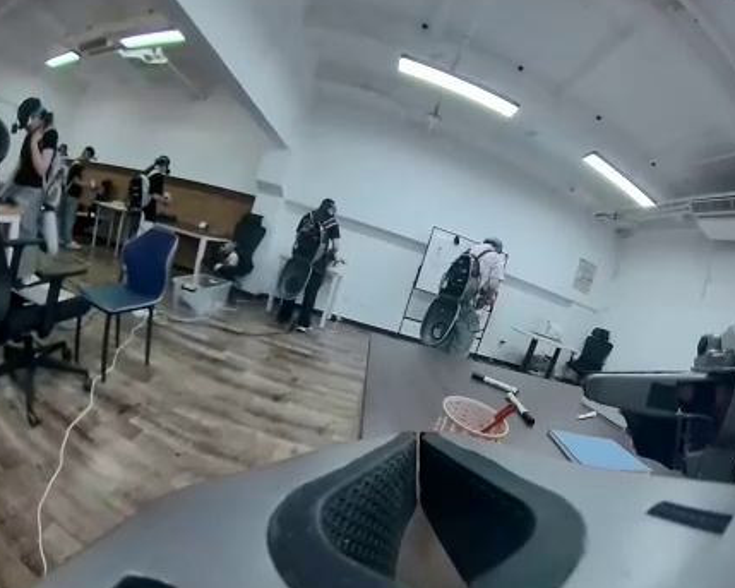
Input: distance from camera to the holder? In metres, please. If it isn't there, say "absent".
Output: It's roughly 0.31 m from the lens.
